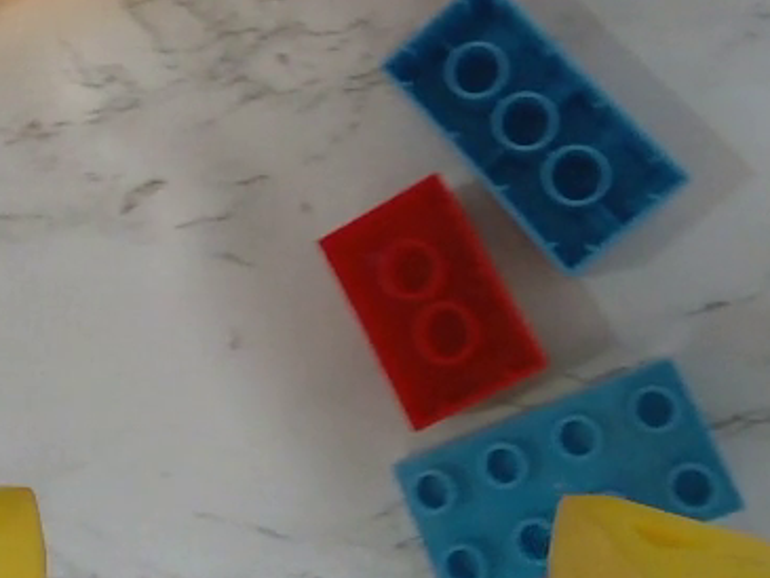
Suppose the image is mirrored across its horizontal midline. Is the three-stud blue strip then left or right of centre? right
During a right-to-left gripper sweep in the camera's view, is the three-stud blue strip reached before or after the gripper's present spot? before
